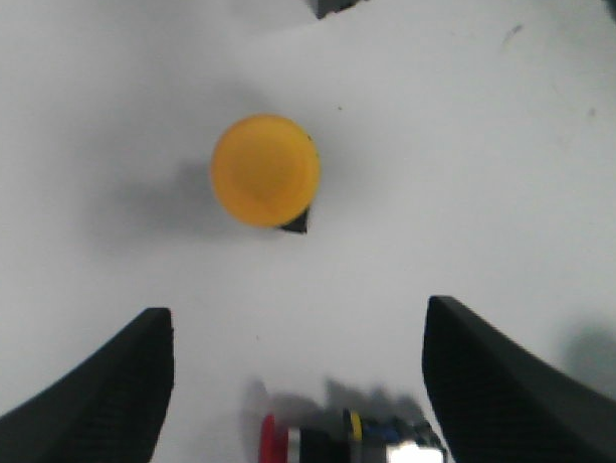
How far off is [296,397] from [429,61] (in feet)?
0.583

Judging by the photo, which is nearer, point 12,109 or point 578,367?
point 578,367

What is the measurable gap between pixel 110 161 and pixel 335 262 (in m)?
0.126

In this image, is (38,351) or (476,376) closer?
(476,376)

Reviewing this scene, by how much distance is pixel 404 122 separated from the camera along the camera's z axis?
0.245 metres

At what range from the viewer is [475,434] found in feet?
0.300

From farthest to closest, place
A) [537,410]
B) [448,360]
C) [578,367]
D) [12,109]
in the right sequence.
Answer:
[12,109]
[578,367]
[448,360]
[537,410]

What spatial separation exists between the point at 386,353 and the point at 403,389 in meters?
0.018

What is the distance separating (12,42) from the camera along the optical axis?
0.257m

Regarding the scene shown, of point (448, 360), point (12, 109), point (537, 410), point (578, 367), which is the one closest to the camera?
point (537, 410)

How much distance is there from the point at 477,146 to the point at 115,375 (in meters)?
0.206

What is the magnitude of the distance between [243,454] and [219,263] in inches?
3.62

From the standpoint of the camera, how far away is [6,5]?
25.8cm

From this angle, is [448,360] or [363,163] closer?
[448,360]

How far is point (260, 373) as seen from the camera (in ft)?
0.805

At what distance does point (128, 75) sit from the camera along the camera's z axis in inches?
9.98

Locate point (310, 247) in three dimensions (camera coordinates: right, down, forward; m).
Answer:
(0.001, 0.008, 0.246)

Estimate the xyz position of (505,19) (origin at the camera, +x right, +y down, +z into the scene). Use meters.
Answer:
(0.098, -0.105, 0.243)

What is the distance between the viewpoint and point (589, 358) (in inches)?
9.24

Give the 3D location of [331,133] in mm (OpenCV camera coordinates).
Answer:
(12, -50, 247)

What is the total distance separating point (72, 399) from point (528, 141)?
0.228m

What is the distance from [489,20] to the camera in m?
0.243

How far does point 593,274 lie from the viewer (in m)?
0.236
